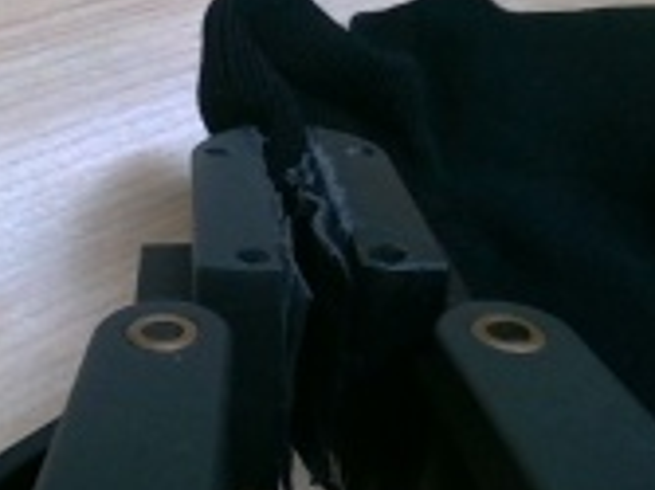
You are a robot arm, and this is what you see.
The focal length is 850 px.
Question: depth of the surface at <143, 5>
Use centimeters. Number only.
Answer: 16.0

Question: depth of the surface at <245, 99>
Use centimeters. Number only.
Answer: 12.7

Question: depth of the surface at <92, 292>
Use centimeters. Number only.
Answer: 14.3

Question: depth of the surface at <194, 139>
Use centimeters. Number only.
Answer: 15.8

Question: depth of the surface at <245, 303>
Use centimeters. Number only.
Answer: 8.4

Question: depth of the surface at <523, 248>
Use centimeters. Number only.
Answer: 15.6

